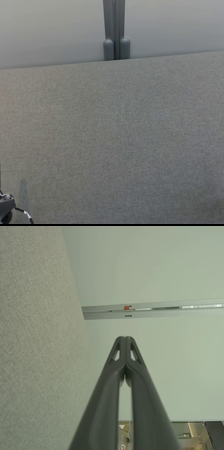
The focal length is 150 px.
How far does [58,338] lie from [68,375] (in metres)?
0.09

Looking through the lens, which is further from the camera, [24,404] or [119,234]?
[119,234]

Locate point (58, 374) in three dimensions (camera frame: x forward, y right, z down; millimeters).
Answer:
(286, -97, 67)

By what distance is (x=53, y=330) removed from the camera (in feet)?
0.90

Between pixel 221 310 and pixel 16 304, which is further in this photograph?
pixel 221 310

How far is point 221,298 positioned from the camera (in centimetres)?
65.0

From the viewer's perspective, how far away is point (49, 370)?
0.26 m

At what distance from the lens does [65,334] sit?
31.5cm

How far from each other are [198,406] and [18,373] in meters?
1.23

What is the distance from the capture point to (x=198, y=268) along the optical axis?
602mm

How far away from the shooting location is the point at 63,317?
30.8 cm

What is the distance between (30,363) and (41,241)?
0.651 feet

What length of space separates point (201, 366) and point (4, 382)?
961mm

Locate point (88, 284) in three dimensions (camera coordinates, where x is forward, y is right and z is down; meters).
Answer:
(0.700, -0.108, -0.246)

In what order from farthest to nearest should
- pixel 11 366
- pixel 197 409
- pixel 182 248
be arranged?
pixel 197 409 > pixel 182 248 > pixel 11 366

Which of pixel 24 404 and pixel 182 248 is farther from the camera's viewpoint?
pixel 182 248

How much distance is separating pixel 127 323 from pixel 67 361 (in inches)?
20.12

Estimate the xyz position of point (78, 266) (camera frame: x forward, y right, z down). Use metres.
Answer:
(0.662, -0.146, -0.313)

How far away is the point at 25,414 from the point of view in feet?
0.67

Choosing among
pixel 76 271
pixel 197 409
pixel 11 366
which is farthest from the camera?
pixel 197 409

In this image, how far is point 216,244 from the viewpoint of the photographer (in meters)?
0.55

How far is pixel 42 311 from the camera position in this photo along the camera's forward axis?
24.3cm

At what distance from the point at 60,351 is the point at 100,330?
540mm
